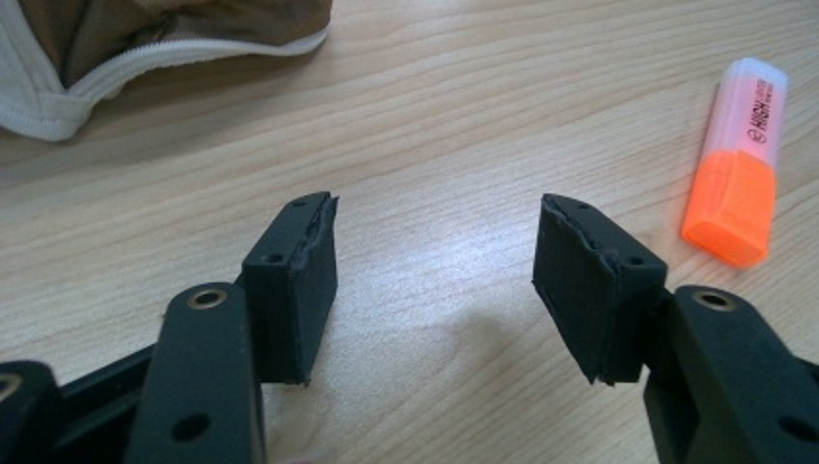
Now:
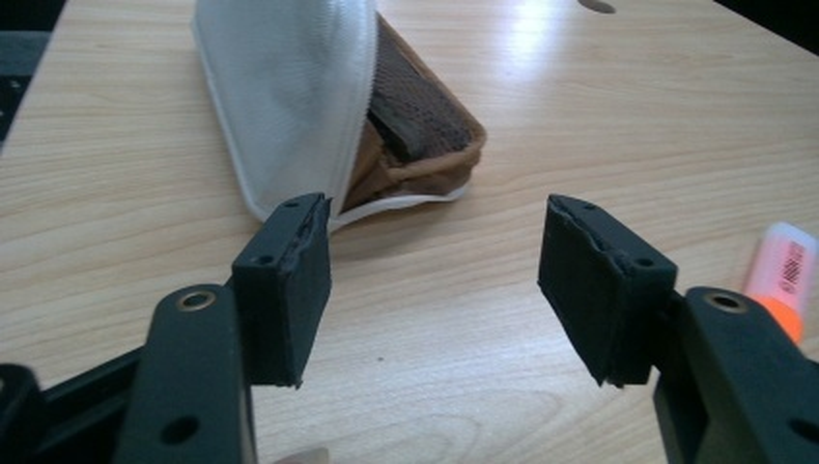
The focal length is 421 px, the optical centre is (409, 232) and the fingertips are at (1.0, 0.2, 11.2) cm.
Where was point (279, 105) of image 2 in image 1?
out of view
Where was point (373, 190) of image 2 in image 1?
[119, 33]
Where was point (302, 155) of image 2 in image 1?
out of view
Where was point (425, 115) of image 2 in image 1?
out of view
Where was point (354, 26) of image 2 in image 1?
out of view
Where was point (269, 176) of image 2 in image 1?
out of view
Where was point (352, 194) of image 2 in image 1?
[80, 42]
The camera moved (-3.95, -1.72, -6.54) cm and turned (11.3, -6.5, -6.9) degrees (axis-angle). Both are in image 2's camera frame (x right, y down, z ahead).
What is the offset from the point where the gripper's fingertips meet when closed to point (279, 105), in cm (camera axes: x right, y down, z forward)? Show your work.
Same point in image 1: out of view, so can't triangulate
Depth ≈ 16.8 cm
Right of the camera = (x - centre x) · depth / focal length = (279 - 409) · 16.8 / 421 = -5.2 cm
Down from the camera = (y - centre y) · depth / focal length = (105 - 232) · 16.8 / 421 = -5.1 cm
From the fingertips = (right, down, depth) - fingertips = (-5.2, -5.1, 16.8) - (1.0, 0.2, 11.2) = (-6.2, -5.3, 5.6) cm
Between the fingers? no
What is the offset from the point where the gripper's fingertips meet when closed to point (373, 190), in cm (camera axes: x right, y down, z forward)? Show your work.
Same point in image 1: (119, 33)
Lens distortion: small
Without the rotation = (119, 33) rotated by (-11.3, 6.5, 6.9) degrees = (219, 110)
Disparity in x = 219 - 373 = -154 px
Pixels from centre = 219 - 409 = -190 px
Depth = (focal length · move right - pixels from centre · move ahead) / disparity = (421 · (-3.95) - (-190) · (-6.54)) / (-154) = (-1662.95 - 1242.6) / (-154) = -2905.55 / (-154) = 18.9 cm
Right of the camera = (x - centre x) · depth / focal length = (373 - 409) · 18.9 / 421 = -1.6 cm
Down from the camera = (y - centre y) · depth / focal length = (190 - 232) · 18.9 / 421 = -1.9 cm
From the fingertips = (right, down, depth) - fingertips = (-1.6, -1.9, 18.9) - (1.0, 0.2, 11.2) = (-2.6, -2.1, 7.7) cm
Between the fingers? no
